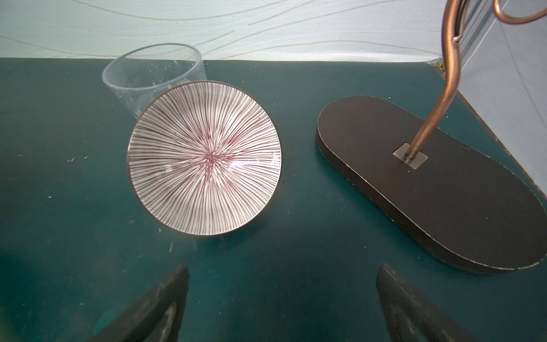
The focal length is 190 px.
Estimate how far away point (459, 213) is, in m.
0.160
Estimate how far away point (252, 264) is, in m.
0.157
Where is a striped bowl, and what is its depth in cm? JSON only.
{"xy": [204, 157], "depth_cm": 16.5}
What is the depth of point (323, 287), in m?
0.146
